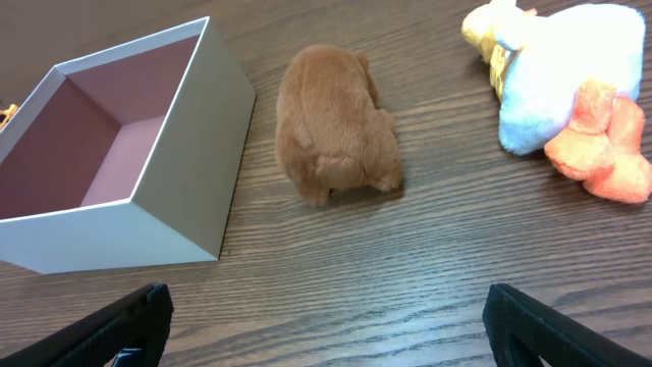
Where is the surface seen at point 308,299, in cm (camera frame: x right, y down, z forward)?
(-1.0, 7.7, 21.8)

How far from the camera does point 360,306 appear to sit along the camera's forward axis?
20.5 cm

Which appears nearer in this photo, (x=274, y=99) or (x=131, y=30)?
(x=274, y=99)

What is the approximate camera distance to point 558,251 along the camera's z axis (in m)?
0.19

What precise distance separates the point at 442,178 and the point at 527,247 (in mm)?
68

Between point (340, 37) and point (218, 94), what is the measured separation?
6.67 inches

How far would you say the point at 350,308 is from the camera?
0.677 feet

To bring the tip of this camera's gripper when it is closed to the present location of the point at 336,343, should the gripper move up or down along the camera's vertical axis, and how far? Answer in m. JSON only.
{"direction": "down", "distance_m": 0.062}

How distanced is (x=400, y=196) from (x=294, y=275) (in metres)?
0.09

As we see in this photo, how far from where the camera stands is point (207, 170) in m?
0.25

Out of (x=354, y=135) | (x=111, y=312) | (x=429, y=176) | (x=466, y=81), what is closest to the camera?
(x=111, y=312)

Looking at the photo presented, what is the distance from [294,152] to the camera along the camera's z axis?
212 millimetres

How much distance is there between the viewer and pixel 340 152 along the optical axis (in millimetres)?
206

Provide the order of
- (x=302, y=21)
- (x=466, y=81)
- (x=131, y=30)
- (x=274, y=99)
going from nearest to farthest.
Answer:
(x=466, y=81) < (x=274, y=99) < (x=302, y=21) < (x=131, y=30)

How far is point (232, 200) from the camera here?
286 millimetres

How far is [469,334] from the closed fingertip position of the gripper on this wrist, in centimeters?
12.6

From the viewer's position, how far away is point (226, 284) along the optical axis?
9.53 inches

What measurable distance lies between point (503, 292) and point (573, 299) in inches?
5.08

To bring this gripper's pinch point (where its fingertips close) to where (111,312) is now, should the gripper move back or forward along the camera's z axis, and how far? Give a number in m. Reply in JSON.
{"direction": "back", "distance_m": 0.021}

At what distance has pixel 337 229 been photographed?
9.44 inches

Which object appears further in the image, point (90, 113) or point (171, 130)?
point (90, 113)

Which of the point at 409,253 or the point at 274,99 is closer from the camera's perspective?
the point at 409,253

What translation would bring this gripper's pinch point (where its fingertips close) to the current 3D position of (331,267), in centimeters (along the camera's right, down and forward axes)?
(0.6, 2.3, 13.0)

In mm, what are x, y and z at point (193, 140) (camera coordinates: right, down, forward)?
(-94, -31, 240)

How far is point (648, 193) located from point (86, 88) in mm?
482

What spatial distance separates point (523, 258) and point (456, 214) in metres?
0.04

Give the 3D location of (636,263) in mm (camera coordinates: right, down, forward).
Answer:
(166, 43, 174)
